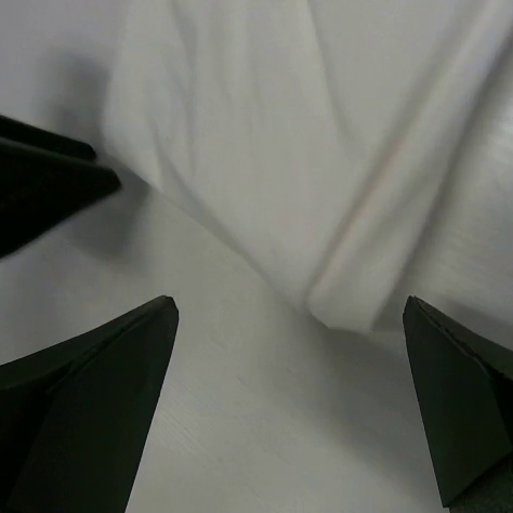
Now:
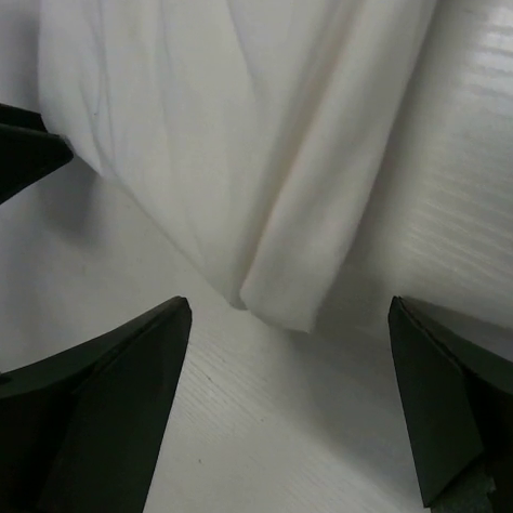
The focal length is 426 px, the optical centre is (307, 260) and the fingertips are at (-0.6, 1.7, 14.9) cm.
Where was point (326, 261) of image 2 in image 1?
[386, 275]
